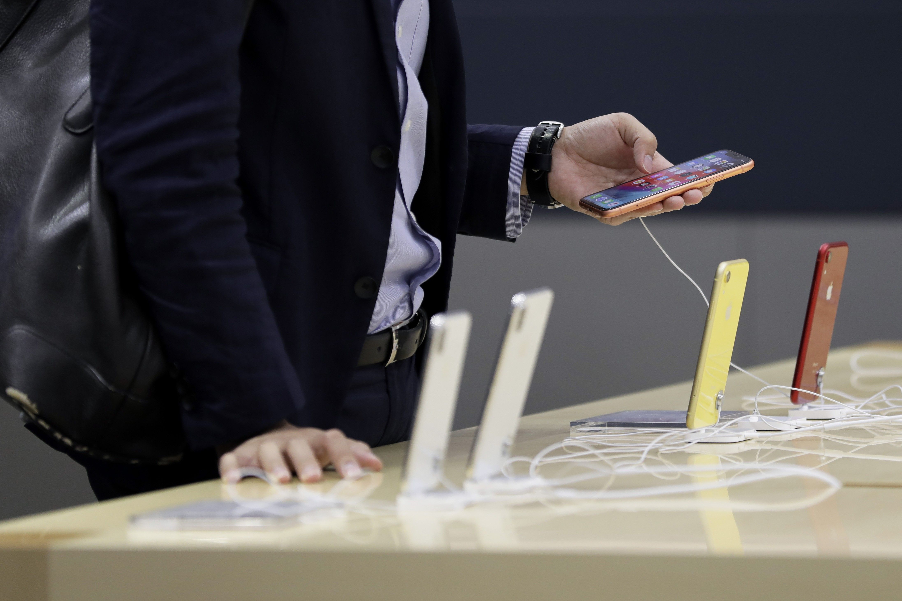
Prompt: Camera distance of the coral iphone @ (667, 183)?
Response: Approximately 46.9 inches.

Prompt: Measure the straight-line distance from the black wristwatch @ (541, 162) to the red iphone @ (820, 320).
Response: approx 11.4 inches

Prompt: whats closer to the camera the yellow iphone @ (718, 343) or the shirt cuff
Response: It's the yellow iphone.

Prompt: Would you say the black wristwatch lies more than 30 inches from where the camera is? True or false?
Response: True.

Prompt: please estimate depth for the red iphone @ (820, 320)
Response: Around 48.9 inches.

